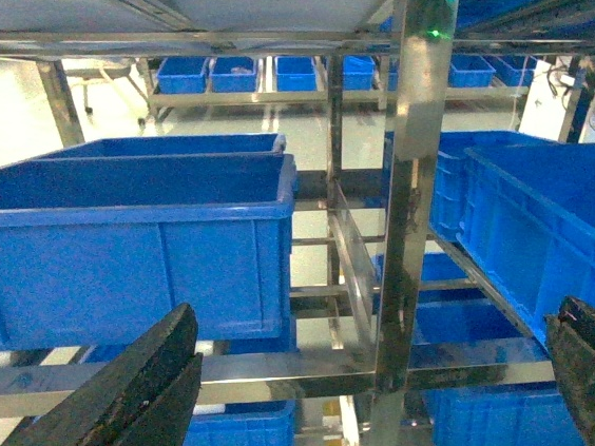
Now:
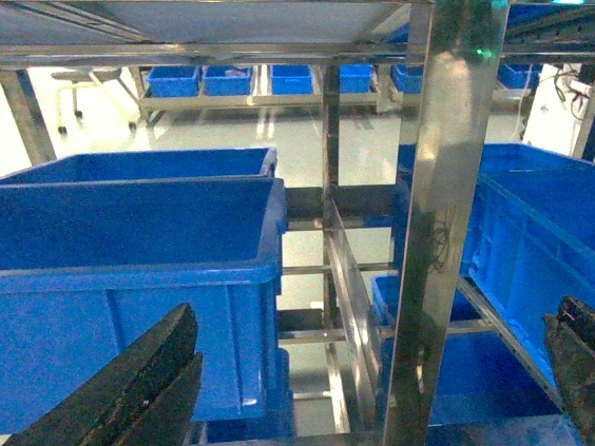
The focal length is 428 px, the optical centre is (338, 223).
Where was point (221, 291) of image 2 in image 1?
[248, 225]
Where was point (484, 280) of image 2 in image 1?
[469, 241]
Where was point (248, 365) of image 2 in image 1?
[268, 291]
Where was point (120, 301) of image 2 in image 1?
[168, 233]
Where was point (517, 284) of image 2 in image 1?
[493, 238]
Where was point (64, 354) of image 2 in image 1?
[122, 278]
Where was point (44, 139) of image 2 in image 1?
[75, 124]
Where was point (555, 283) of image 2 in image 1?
[521, 230]
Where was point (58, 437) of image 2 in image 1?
on the gripper
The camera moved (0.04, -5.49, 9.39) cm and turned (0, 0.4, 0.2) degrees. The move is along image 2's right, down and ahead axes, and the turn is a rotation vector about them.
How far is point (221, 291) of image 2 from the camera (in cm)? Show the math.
In image 1: (248, 225)
Lens distortion: small
Without the rotation = (248, 225) rotated by (0, -0.4, -0.2) degrees = (245, 225)
Parallax in y = 225 − 291 = -66 px
Pixels from centre = 225 − 223 = 2 px
Depth = (focal length × move down − pixels from centre × move ahead) ÷ parallax = (428 × (-5.49) − 2 × 9.39) ÷ (-66) = (-2349.72 − 18.78) ÷ (-66) = -2368.5 ÷ (-66) = 35.9 cm
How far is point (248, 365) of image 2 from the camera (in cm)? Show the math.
In image 1: (268, 291)
Lens distortion: small
Without the rotation = (268, 291) rotated by (0, -0.4, -0.2) degrees = (265, 291)
Parallax in y = 291 − 365 = -74 px
Pixels from centre = 291 − 223 = 68 px
Depth = (focal length × move down − pixels from centre × move ahead) ÷ parallax = (428 × (-5.49) − 68 × 9.39) ÷ (-74) = (-2349.72 − 638.52) ÷ (-74) = -2988.24 ÷ (-74) = 40.4 cm
